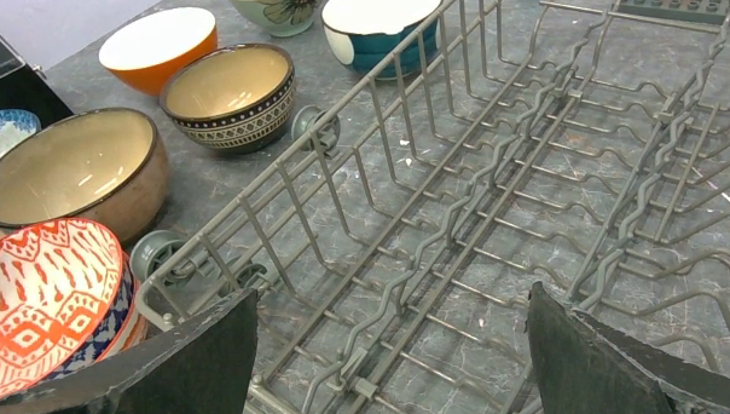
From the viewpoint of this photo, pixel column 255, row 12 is fifty-seven centimetres away.
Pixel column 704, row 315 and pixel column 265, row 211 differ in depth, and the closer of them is pixel column 704, row 315.
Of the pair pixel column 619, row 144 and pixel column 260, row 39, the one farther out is pixel column 260, row 39.
